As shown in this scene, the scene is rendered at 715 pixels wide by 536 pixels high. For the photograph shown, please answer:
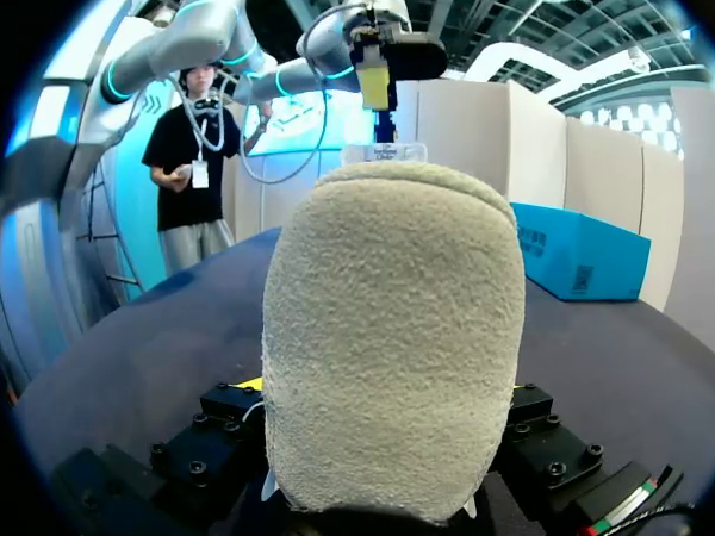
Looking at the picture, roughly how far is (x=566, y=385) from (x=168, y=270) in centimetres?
130.7

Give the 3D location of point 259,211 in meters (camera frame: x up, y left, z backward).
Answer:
(0.452, 0.785, -1.859)

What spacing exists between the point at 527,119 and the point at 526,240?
5.153ft

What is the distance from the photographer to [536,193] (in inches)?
56.47

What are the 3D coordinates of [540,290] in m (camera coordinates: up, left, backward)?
(-0.034, -0.307, -0.341)

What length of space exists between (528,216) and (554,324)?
0.261 meters

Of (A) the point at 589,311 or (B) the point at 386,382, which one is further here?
(A) the point at 589,311

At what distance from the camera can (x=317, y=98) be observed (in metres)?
1.445

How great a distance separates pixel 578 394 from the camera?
11.8cm

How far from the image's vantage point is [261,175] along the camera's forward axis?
5.813 feet

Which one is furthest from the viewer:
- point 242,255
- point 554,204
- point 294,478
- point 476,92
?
point 554,204

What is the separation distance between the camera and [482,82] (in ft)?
4.197

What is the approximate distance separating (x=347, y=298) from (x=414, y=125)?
6.478 ft

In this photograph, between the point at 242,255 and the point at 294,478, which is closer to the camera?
the point at 294,478

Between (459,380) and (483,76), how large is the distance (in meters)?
5.987

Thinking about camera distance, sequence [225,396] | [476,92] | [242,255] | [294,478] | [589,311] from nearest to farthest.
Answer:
[294,478]
[225,396]
[589,311]
[242,255]
[476,92]

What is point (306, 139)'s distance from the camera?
1.558m

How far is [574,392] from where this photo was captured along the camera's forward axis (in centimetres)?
12.2

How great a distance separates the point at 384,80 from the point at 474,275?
27.8 centimetres

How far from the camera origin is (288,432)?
52 millimetres

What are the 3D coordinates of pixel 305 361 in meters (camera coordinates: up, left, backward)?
(-0.021, 0.012, -0.054)

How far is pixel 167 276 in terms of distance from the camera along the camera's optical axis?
922mm

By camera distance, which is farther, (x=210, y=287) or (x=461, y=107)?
(x=461, y=107)
